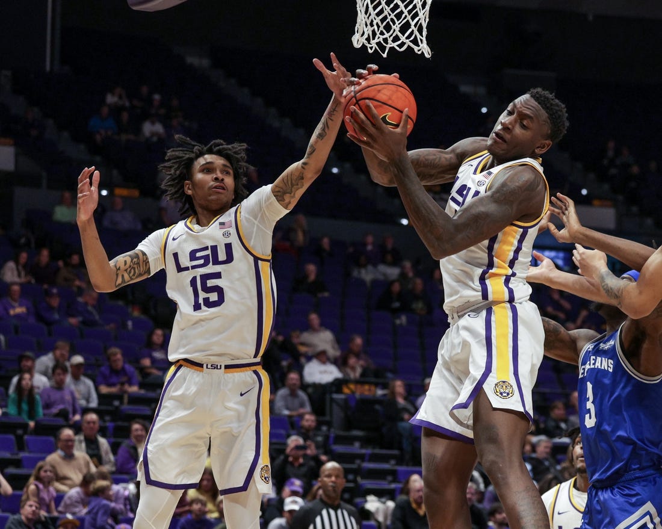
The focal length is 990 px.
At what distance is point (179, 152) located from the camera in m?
5.59

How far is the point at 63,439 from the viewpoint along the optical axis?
32.8 feet

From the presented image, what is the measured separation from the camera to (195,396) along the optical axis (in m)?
5.00

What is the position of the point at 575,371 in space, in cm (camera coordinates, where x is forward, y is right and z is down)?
(1712, 423, 185)

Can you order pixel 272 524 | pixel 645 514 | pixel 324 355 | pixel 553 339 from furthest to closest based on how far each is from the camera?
pixel 324 355, pixel 272 524, pixel 553 339, pixel 645 514

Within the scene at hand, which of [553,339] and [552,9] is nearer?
[553,339]

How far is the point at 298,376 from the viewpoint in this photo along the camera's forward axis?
42.2 feet

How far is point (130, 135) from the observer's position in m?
18.8

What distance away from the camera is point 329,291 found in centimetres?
1716

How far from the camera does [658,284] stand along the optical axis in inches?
162

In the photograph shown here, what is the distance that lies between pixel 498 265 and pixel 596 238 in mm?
468

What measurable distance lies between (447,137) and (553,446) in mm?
10853

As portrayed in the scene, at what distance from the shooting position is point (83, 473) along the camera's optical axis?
33.1 ft

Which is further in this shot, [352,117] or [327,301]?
[327,301]

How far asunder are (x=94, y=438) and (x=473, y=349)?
23.8ft

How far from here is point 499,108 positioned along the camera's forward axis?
25094mm

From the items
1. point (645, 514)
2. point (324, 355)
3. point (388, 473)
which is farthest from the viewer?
point (324, 355)

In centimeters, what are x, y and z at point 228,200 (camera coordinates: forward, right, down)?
(543, -56, -35)

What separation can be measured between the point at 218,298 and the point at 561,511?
244 centimetres

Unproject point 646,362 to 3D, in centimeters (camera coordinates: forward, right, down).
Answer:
(442, 141, 44)

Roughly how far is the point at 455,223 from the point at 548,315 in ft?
44.1

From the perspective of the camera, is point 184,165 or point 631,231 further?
point 631,231

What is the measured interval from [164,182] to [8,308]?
8.53 metres
